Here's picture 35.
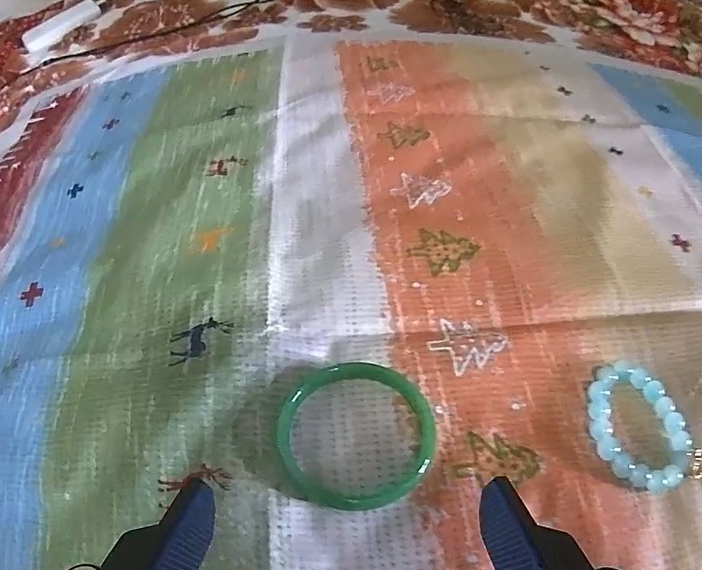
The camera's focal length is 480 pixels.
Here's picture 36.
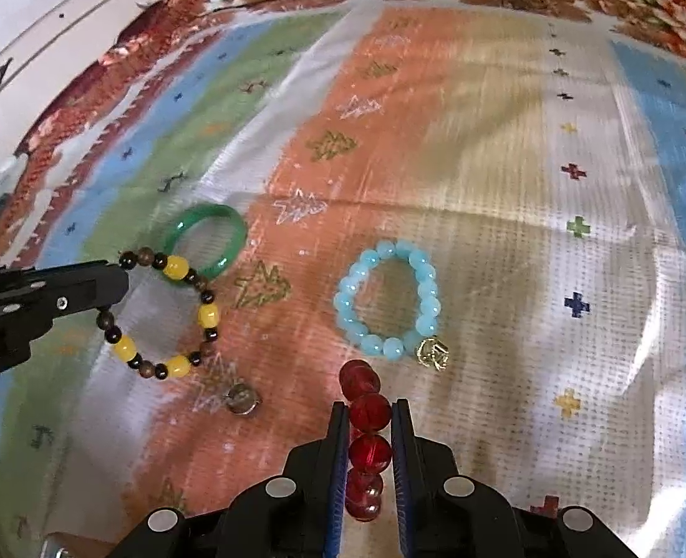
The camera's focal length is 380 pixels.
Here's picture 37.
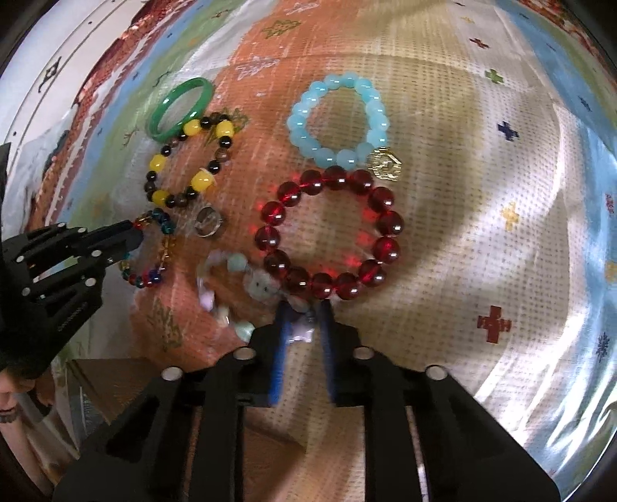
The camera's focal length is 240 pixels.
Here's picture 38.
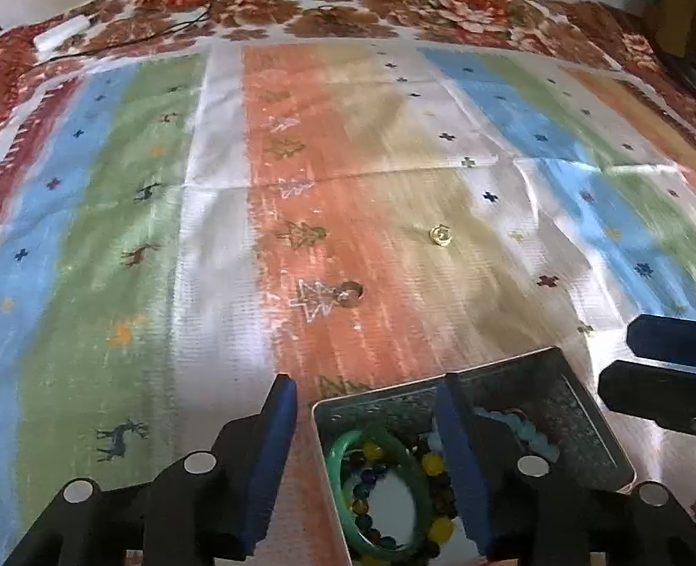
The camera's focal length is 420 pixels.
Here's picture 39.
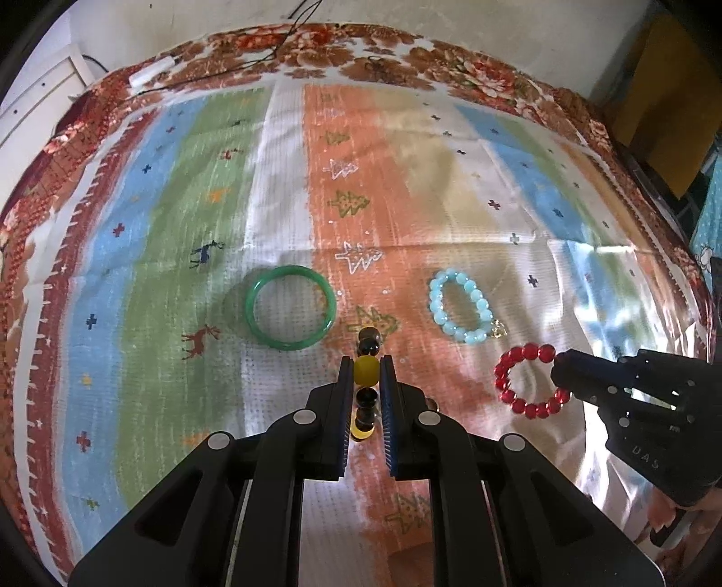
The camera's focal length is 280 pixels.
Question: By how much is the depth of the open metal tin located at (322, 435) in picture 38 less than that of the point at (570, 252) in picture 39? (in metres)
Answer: 0.116 m

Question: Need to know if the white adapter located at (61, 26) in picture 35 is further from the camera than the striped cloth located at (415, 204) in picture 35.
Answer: yes

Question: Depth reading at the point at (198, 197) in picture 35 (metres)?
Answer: 0.328 m

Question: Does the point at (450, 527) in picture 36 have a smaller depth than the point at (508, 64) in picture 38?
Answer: yes

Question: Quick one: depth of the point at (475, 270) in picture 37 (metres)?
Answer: 0.094 m

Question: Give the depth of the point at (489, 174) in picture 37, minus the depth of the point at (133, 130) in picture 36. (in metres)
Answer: -0.334 m

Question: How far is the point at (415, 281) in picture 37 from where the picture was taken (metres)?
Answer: 0.103 m

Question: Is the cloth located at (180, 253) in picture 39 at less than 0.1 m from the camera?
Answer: no

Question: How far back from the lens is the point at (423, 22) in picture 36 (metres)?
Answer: 0.421 m

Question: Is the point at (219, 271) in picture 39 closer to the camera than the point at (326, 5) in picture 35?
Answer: yes

